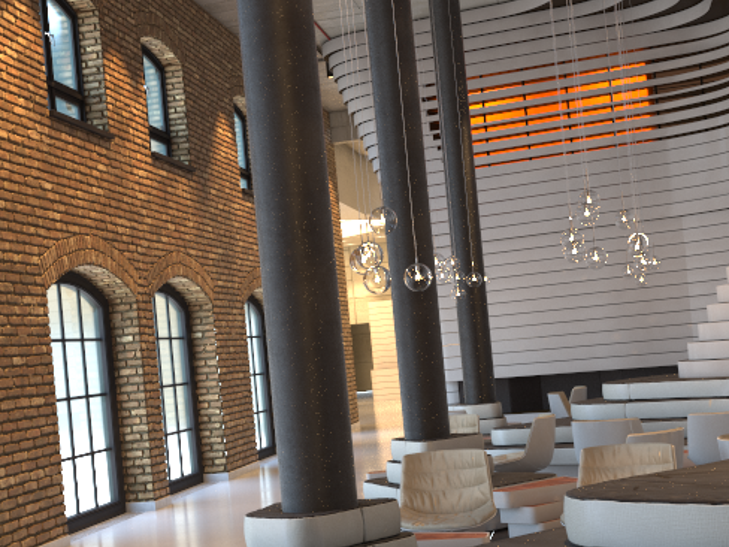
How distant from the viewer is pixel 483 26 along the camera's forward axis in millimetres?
19022

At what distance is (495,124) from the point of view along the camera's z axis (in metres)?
19.2

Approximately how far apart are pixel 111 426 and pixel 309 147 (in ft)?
25.1

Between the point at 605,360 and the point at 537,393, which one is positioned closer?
the point at 605,360

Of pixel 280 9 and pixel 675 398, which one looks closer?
pixel 280 9

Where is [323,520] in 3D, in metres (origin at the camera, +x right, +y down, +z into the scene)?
(-0.19, 1.16, 6.16)

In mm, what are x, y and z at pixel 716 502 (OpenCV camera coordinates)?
(1063, 700, 4096)

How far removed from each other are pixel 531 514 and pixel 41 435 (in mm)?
4155

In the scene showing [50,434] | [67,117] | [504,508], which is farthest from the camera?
[67,117]

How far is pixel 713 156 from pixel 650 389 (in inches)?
219

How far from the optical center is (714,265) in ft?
58.5

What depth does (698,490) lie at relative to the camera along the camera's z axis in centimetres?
435

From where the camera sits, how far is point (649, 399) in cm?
1335

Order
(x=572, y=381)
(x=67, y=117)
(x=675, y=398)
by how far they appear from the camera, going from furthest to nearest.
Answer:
(x=572, y=381) > (x=675, y=398) > (x=67, y=117)

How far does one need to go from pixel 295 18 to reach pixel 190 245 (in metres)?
9.45

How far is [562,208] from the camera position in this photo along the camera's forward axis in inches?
739

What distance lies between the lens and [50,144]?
11.7 metres

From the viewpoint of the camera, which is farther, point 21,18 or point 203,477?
point 203,477

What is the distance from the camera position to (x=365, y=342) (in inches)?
1869

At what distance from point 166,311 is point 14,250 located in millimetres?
5111

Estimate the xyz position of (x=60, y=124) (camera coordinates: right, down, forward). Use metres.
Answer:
(-2.80, -1.37, 12.01)

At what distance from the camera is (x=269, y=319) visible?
21.1ft

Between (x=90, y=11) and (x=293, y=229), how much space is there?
7822 mm
